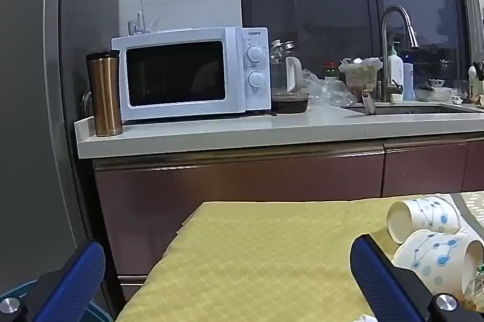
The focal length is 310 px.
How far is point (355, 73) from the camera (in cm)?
114.6
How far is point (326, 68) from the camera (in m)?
1.254
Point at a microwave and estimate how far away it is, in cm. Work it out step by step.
Position in the image: (213, 70)
Edges: (189, 29), (195, 115)
Span in the image = √((195 − 189)² + (115 − 29)²) = 86 px
Actual span ≈ 24.2 cm
Distance from the camera = focal length × actual span / span in the image = 310 × 24.2 / 86 = 87.2 cm
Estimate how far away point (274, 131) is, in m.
0.680
